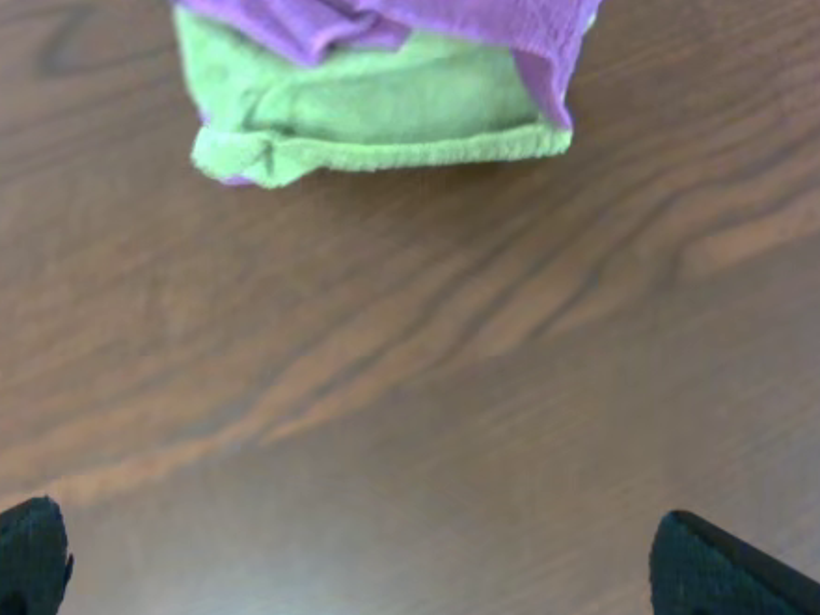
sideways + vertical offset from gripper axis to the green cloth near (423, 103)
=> 0.031 metres to the right and 0.051 metres up to line up with the green cloth near (423, 103).
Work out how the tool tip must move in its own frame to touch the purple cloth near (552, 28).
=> The TCP reaches the purple cloth near (552, 28) after a tool-frame translation of 0.086 metres to the right, 0.082 metres up and 0.225 metres forward.
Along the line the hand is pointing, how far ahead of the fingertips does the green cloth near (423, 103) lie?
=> 0.224 metres in the pointing direction.
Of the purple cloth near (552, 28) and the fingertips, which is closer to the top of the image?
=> The purple cloth near (552, 28) is nearer the top of the image than the fingertips.
